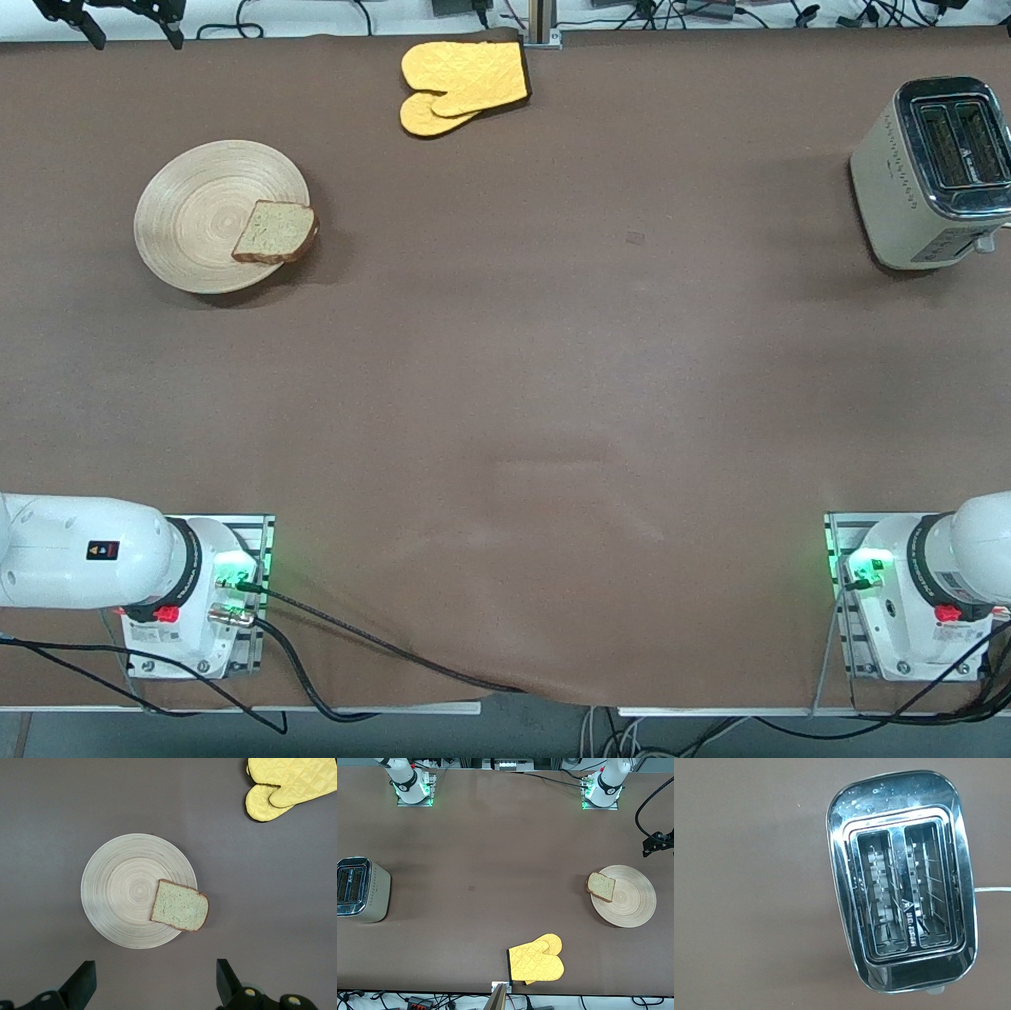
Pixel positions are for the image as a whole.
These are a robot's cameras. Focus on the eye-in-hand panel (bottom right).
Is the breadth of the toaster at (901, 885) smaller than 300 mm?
Yep.
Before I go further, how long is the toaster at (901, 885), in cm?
24.7 cm.
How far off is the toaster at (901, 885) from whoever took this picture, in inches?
14.8 in.
